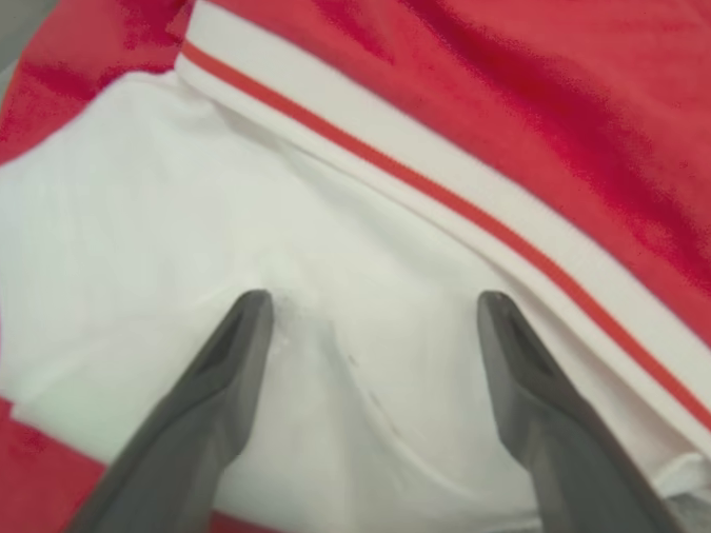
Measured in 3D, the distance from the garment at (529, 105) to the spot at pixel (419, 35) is 33 millimetres.
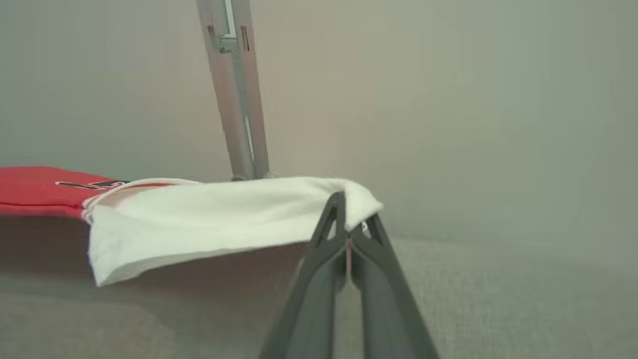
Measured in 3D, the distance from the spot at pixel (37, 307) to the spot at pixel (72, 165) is 566 millimetres.
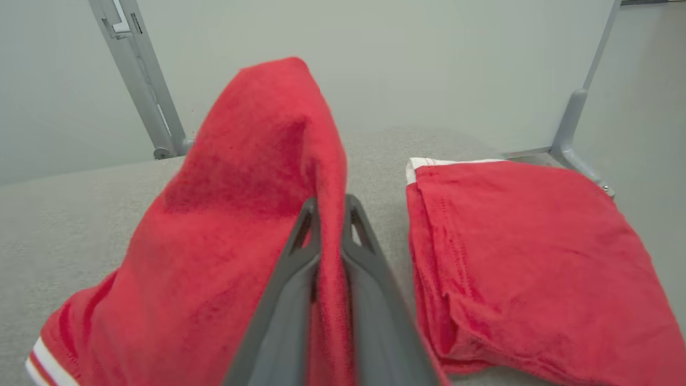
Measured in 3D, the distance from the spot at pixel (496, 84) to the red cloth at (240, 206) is 831 millimetres.
